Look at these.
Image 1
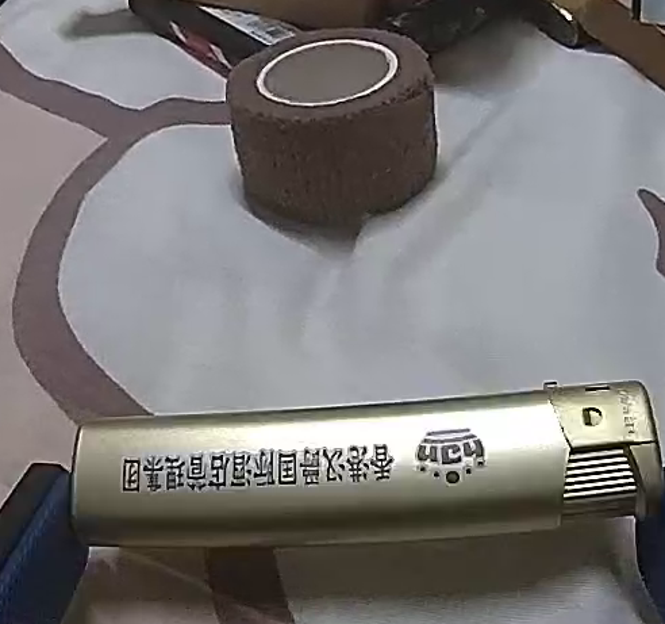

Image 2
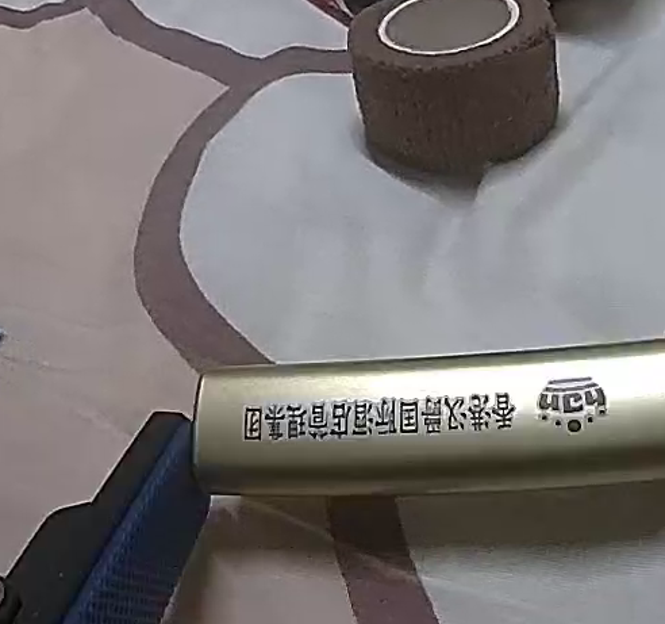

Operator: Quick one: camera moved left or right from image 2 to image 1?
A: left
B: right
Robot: B
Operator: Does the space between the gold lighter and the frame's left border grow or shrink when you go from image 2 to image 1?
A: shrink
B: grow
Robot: A
